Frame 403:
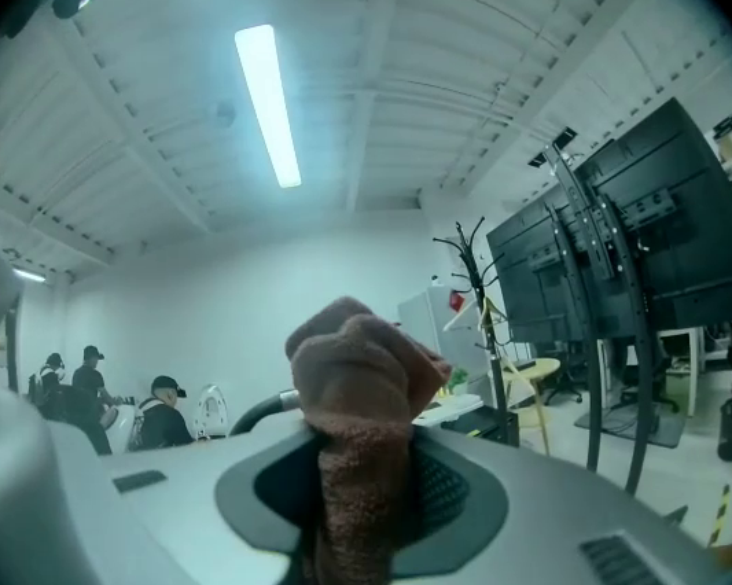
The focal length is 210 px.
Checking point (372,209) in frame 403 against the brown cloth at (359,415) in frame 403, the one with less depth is the brown cloth at (359,415) in frame 403.
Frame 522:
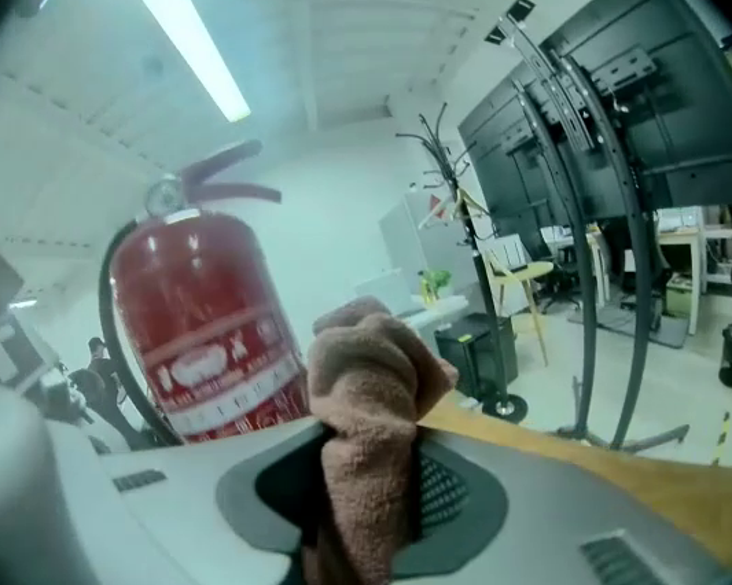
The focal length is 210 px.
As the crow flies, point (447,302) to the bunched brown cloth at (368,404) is one thousand sixty-four millimetres.
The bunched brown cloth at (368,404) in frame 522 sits sixty-eight millimetres from the camera.
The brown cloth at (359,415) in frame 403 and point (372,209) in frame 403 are two thousand five hundred ninety-one millimetres apart.
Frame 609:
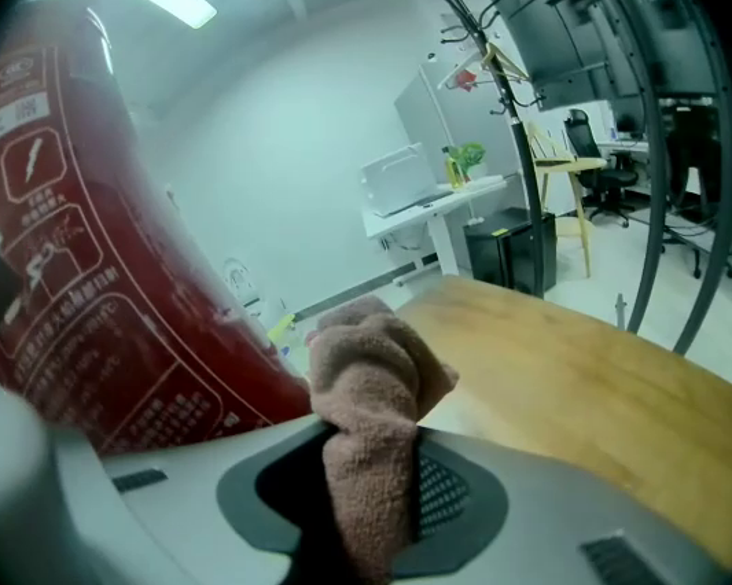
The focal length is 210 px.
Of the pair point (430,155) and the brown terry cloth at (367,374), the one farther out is point (430,155).
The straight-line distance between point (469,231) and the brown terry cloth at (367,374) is one thousand three hundred forty-seven millimetres.
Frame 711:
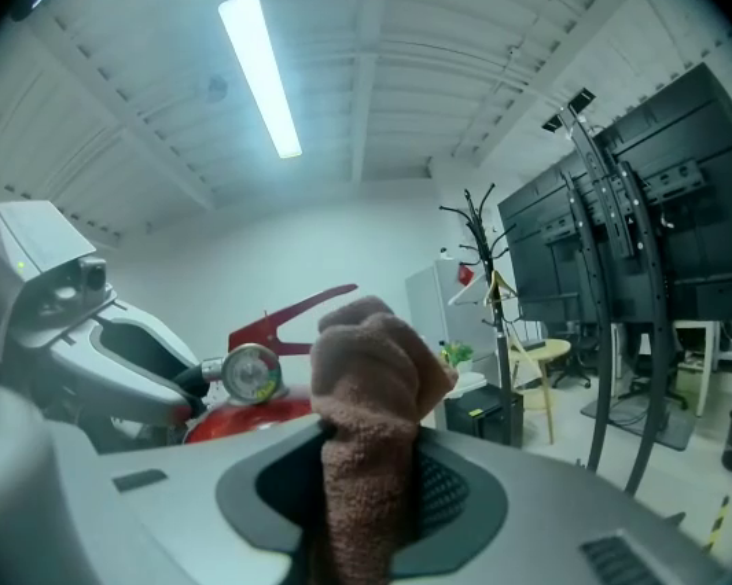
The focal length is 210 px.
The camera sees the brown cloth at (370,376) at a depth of seventy-four millimetres.
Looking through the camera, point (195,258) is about one thousand nine hundred forty-three millimetres away.
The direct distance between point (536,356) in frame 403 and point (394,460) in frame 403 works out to two thousand eight hundred twenty millimetres.
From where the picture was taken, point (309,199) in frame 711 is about two thousand one hundred forty-one millimetres away.
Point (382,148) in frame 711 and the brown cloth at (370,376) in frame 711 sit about two thousand five hundred three millimetres from each other.
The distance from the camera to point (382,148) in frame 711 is two thousand eleven millimetres.
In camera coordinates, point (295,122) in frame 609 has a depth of one thousand four hundred thirty-three millimetres.
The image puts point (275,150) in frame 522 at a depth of one thousand eight hundred seventy-one millimetres.
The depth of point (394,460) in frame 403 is sixty-two millimetres.
